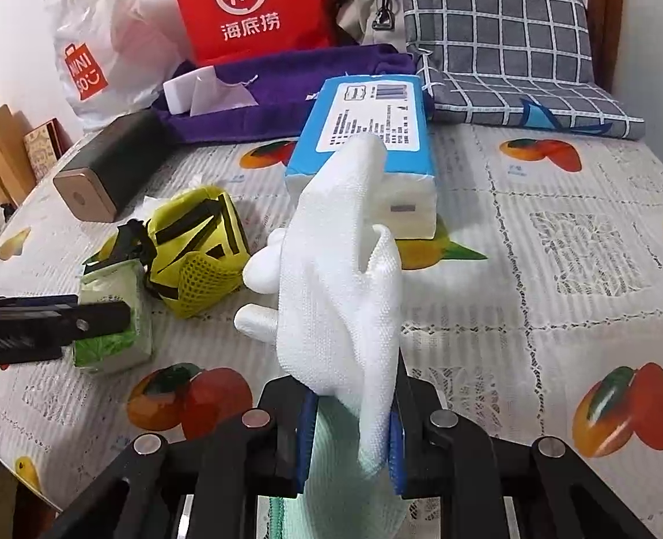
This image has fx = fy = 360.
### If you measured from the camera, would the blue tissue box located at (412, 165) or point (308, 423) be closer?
point (308, 423)

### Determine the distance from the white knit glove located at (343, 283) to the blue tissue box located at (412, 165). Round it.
~13cm

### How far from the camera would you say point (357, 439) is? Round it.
~9cm

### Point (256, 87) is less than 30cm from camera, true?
no

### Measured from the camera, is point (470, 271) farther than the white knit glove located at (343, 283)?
yes

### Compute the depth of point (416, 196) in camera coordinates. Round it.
~20cm

